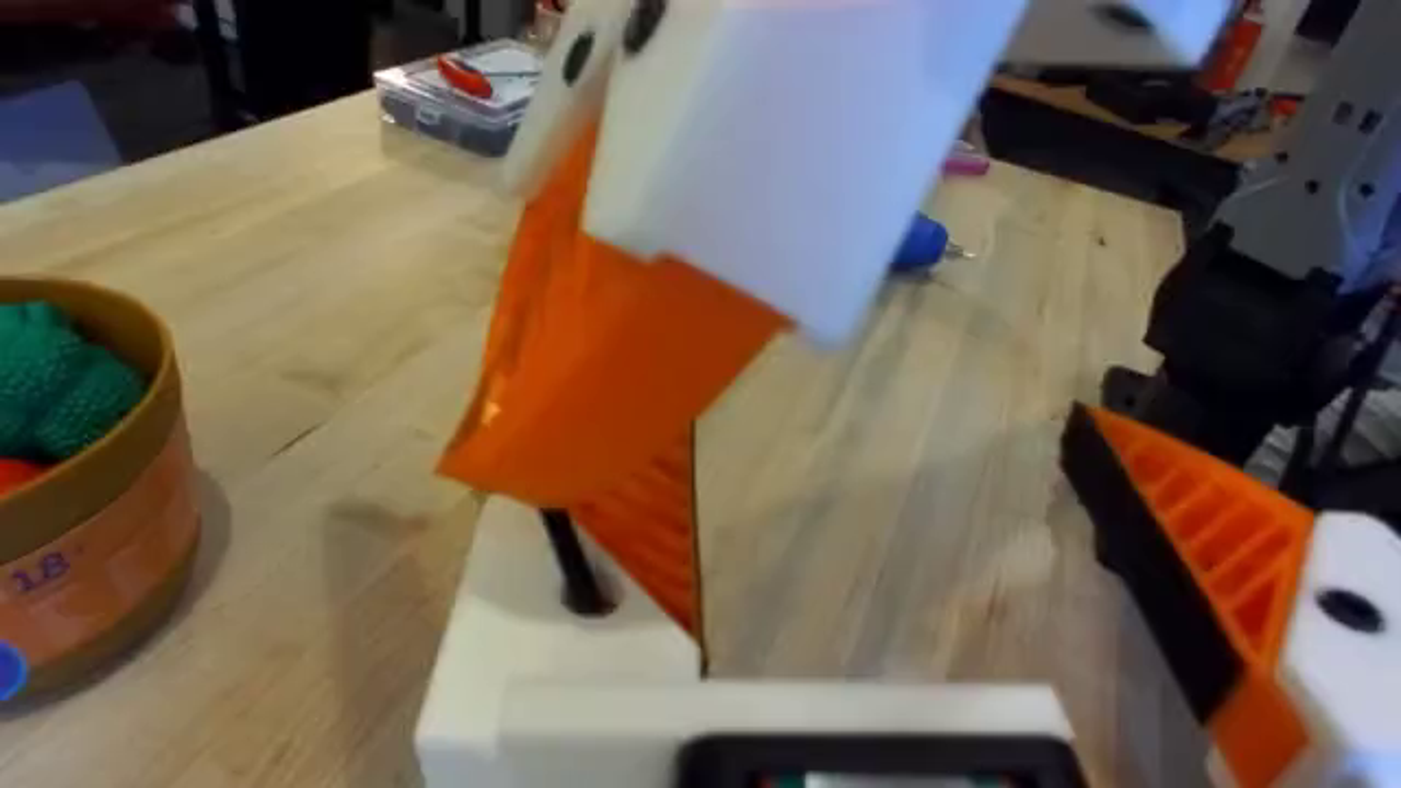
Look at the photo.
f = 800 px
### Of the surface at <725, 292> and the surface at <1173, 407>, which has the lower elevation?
surface at <1173, 407>

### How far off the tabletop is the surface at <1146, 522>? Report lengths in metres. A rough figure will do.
0.21

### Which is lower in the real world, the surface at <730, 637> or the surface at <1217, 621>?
surface at <730, 637>

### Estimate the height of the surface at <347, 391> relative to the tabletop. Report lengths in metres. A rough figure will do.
0.00

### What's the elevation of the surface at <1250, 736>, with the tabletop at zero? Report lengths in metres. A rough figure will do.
0.21

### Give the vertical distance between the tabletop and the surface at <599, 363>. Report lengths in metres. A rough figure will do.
0.23

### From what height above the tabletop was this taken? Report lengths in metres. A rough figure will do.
0.28

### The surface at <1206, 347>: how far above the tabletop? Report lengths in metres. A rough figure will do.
0.10

